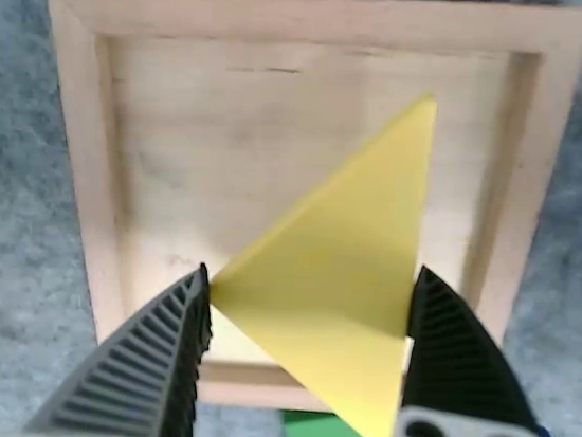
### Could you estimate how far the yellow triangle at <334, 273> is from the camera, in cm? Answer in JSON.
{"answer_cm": 11.2}

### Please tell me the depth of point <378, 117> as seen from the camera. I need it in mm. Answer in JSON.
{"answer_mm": 127}

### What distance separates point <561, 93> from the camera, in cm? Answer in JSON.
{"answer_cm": 11.7}

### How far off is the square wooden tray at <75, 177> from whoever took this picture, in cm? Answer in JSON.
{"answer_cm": 13.1}

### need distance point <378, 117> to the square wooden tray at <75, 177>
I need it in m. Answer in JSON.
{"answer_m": 0.084}

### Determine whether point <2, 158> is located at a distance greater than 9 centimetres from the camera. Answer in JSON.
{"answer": true}

